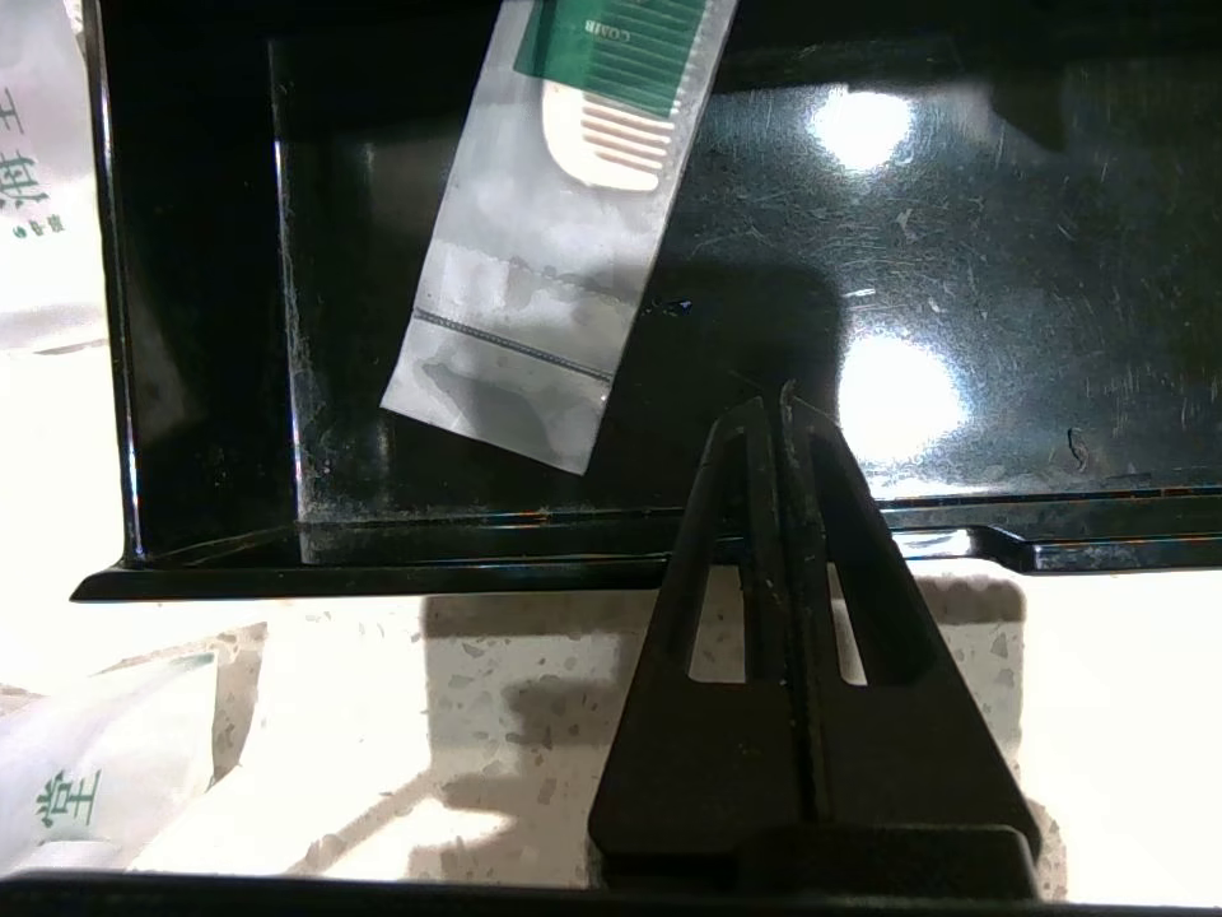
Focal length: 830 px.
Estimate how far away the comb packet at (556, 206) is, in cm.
15.3
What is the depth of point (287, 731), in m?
0.17
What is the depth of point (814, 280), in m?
0.15
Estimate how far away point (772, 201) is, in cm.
14.7
